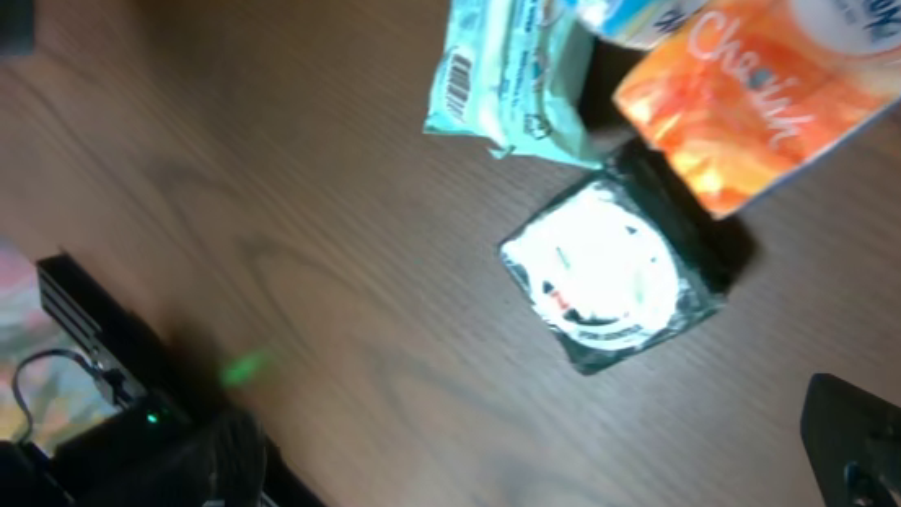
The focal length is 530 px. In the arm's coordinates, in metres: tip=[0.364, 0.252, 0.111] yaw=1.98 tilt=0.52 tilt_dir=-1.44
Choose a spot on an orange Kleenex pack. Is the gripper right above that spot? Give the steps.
Orange Kleenex pack: at (835, 26)
Going straight down, the gripper lands at: (657, 274)
Offset right in the image ≈ 0.040 m
Offset up in the image ≈ 0.075 m
Image right, in the arm's axes = (cos(yaw), sin(yaw)) = (cos(1.98), sin(1.98)) = (-0.398, 0.917)
Image up, in the arm's axes = (-sin(yaw), cos(yaw)) = (-0.917, -0.398)
Move = offset right * image right + offset up * image up = 0.040 * (-0.398, 0.917) + 0.075 * (-0.917, -0.398) = (-0.085, 0.007) m
New position = tip + move = (0.364, 0.252) + (-0.085, 0.007) = (0.279, 0.259) m
Distance to move = sqrt((-0.085)^2 + 0.007^2) = 0.085 m
Lined up (within 0.02 m)? 0.085 >= 0.02, so no
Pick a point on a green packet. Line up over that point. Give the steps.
Green packet: at (518, 46)
Going straight down, the gripper lands at: (657, 274)
Offset right in the image ≈ -0.044 m
Offset up in the image ≈ 0.071 m
Image right, in the arm's axes = (cos(yaw), sin(yaw)) = (cos(1.98), sin(1.98)) = (-0.398, 0.917)
Image up, in the arm's axes = (-sin(yaw), cos(yaw)) = (-0.917, -0.398)
Move = offset right * image right + offset up * image up = -0.044 * (-0.398, 0.917) + 0.071 * (-0.917, -0.398) = (-0.048, -0.069) m
New position = tip + move = (0.364, 0.252) + (-0.048, -0.069) = (0.316, 0.183) m
Distance to move = sqrt((-0.048)^2 + (-0.069)^2) = 0.084 m
Lined up before moving (within 0.02 m)? 0.084 >= 0.02, so no
